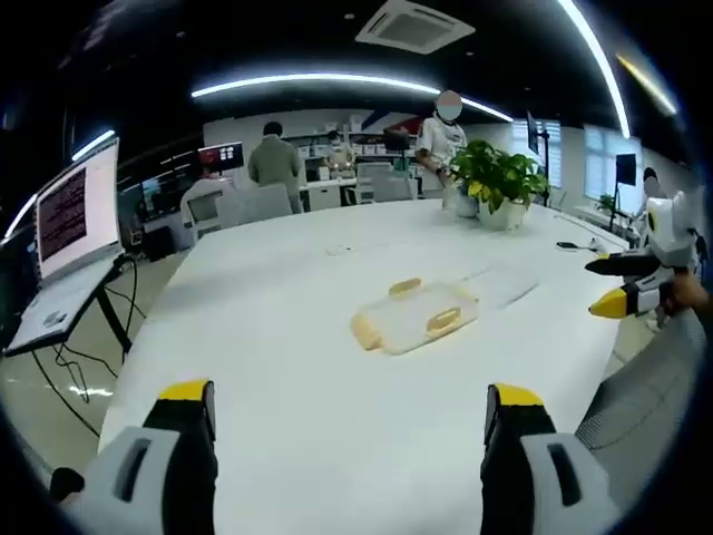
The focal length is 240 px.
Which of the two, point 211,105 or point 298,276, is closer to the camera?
point 298,276

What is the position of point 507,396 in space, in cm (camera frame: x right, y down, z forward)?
(7.1, 5.5, 8.0)

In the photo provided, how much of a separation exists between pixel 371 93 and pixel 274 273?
19.460 feet

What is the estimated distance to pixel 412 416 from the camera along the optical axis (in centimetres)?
19.4

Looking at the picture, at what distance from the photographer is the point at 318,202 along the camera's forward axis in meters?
2.957

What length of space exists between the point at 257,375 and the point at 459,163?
2.799ft

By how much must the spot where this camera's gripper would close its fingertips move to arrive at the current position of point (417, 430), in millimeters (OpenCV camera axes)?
(62, 94, 54)

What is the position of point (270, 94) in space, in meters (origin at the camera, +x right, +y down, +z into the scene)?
(-1.853, -4.031, 3.829)

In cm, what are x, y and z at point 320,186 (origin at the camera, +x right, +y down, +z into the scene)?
(-43.3, -115.7, 289.7)

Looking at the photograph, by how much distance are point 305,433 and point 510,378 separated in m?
0.232

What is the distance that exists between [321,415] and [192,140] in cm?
617.9

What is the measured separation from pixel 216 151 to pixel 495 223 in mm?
3376

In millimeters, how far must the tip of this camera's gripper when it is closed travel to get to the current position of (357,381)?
135

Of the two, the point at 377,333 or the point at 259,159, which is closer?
the point at 377,333

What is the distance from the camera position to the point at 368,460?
6.12 inches

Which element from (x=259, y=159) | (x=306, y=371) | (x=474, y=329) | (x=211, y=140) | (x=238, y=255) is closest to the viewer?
(x=306, y=371)

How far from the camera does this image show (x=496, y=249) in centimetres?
56.6

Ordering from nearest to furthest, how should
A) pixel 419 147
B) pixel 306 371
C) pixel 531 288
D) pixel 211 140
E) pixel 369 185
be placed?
pixel 306 371
pixel 531 288
pixel 419 147
pixel 369 185
pixel 211 140

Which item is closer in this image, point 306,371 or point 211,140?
point 306,371

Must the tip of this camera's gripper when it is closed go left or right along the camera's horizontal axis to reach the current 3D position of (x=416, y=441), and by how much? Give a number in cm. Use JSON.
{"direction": "right", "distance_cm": 5.9}

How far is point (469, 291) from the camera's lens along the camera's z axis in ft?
1.271

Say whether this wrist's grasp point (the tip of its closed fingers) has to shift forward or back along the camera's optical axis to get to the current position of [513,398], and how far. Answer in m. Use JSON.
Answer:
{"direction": "back", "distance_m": 0.047}

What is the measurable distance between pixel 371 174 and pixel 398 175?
351mm

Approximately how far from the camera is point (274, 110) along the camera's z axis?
4558mm

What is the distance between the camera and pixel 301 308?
378 millimetres

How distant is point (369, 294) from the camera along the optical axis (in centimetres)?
40.3

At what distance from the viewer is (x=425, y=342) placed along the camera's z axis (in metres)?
0.287
